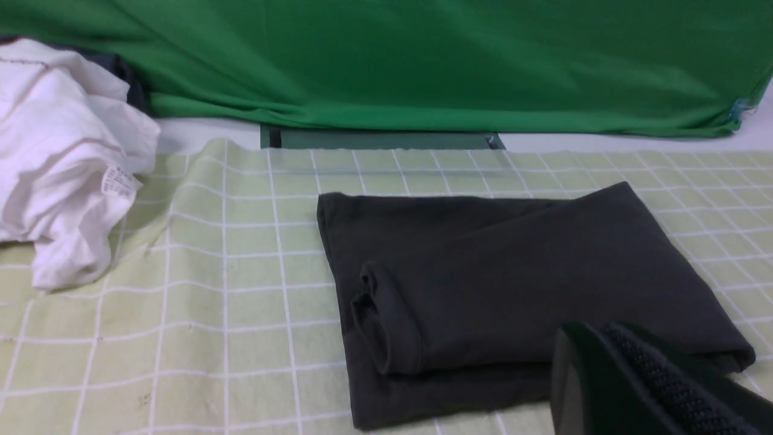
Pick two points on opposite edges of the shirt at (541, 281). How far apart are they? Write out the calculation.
Actual size ≈ 32.4 cm
Edges: (339, 313), (685, 259)
Apparent size = √((685 - 339)² + (313 - 259)²) = 350 px
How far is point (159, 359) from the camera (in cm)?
38.6
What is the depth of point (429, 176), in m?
0.616
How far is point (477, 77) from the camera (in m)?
0.677
